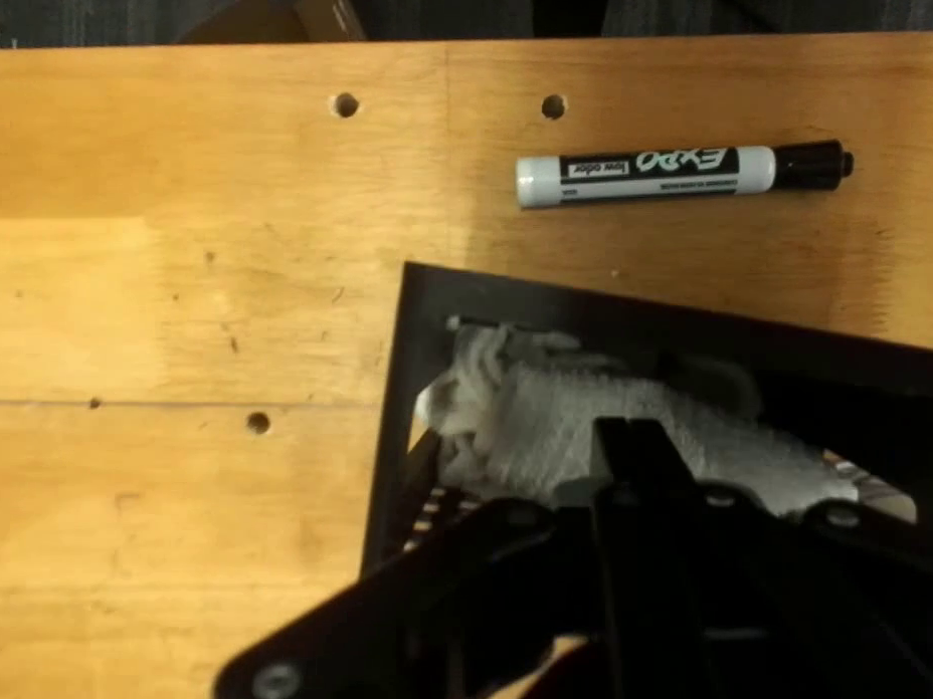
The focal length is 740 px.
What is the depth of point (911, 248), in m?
0.275
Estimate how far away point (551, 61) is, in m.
0.277
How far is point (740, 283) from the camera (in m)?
0.280
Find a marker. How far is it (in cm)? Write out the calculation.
Pixel: (749, 169)
Opposite edges: (516, 183), (853, 165)
Size in the image = √((853 - 516)² + (183 - 165)²) = 337 px
Physical size ≈ 11.9 cm
Depth = focal length × physical size / size in the image = 740 × 11.9 / 337 = 26.1 cm
